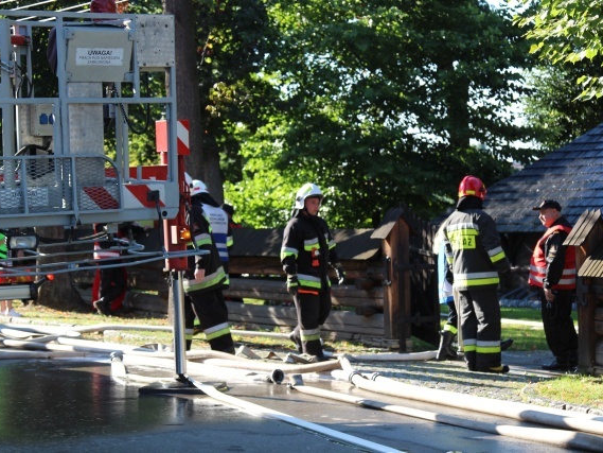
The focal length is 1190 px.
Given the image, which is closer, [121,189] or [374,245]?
[121,189]

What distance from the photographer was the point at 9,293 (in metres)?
9.06

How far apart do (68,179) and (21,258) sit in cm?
71

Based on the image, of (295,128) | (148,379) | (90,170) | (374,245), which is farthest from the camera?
(295,128)

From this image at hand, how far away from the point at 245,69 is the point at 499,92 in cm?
712

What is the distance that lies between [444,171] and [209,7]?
8.22 m

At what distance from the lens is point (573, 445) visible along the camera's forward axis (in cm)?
774

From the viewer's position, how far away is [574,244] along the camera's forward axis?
11.2m

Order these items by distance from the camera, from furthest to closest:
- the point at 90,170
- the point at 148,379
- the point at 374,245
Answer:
the point at 374,245 → the point at 148,379 → the point at 90,170

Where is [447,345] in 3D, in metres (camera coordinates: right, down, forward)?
(1.54, 1.25, 12.53)

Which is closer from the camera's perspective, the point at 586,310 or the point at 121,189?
the point at 121,189

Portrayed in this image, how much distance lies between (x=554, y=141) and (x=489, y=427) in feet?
79.3

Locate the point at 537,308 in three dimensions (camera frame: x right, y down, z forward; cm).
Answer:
(464, 160, 2331)

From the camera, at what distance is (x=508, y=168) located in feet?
96.8

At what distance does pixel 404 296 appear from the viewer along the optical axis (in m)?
13.6

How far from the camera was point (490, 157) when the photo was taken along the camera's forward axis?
29216mm

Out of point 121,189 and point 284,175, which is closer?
point 121,189

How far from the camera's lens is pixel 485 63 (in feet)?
92.6

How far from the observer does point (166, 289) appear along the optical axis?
18055 mm

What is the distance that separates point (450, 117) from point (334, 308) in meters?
14.0

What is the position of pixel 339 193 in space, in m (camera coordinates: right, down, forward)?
(0.96, -0.83, 29.89)

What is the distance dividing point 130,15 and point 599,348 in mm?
5335

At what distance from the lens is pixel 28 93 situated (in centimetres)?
972
